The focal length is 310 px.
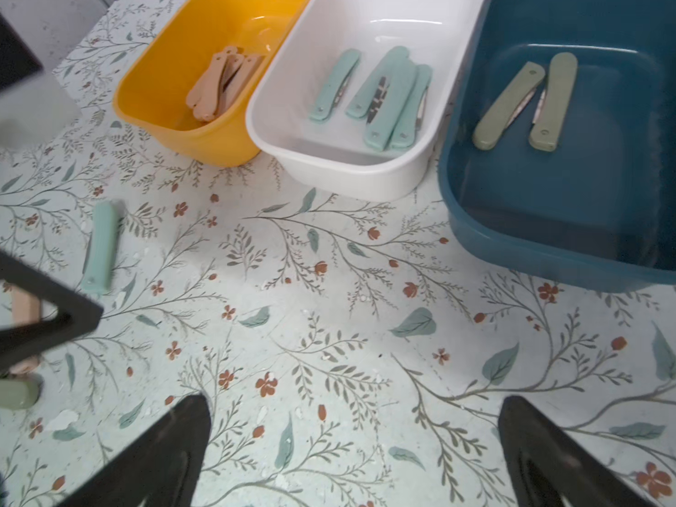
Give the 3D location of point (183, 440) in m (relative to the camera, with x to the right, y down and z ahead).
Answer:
(-0.041, 0.047, 0.087)

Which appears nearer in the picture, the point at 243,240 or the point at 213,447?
the point at 213,447

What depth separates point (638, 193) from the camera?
0.717 feet

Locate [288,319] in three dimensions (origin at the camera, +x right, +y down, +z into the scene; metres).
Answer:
(-0.040, 0.051, 0.260)

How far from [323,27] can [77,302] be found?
1.027 ft

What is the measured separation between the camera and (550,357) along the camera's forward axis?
20.2 centimetres

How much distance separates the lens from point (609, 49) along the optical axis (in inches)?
10.21

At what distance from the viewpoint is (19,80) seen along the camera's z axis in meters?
0.129

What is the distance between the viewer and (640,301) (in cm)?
19.8

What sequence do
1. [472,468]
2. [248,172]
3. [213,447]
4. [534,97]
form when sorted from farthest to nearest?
[248,172] > [534,97] > [213,447] > [472,468]

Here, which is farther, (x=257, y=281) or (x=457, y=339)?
(x=257, y=281)

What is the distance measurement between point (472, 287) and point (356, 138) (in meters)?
0.174

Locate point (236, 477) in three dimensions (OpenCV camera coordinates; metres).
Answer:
(-0.072, 0.148, 0.229)

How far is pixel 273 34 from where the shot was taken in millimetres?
402

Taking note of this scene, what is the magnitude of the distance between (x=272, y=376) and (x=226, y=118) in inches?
8.10

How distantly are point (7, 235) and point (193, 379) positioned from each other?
329 mm

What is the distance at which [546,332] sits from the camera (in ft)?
0.680

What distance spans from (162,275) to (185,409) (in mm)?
257

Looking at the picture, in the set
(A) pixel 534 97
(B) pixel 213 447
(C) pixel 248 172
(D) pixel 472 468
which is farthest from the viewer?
(C) pixel 248 172

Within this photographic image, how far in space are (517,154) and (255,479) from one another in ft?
1.026

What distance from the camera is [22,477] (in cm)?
27.2

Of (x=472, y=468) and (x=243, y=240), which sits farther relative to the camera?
(x=243, y=240)

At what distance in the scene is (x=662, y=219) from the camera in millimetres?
205
